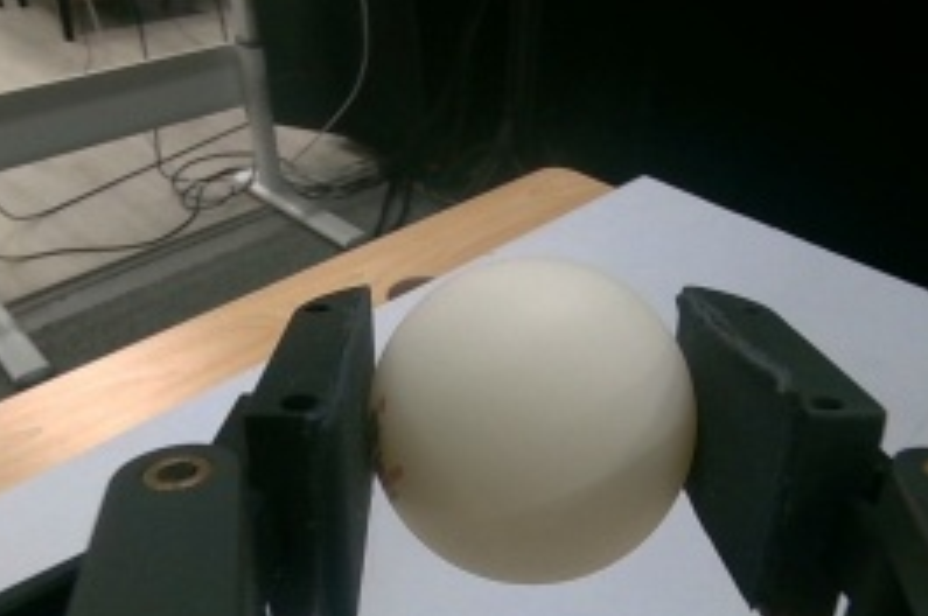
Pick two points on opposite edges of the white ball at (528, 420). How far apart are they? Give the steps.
Real span ~ 4.3 cm
Endpoints: (379, 435), (689, 406)
Span in pixels = sqrt((689 - 379)**2 + (435 - 406)**2) = 311 px
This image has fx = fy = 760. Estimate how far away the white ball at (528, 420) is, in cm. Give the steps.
Distance = focal length * real span / span in pixels = 760 * 4.3 / 311 = 10.5 cm
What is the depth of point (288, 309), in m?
0.54
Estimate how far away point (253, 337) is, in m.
0.51
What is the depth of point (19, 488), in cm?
37.6
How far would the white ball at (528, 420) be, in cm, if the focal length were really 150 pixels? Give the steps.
Distance = focal length * real span / span in pixels = 150 * 4.3 / 311 = 2.1 cm
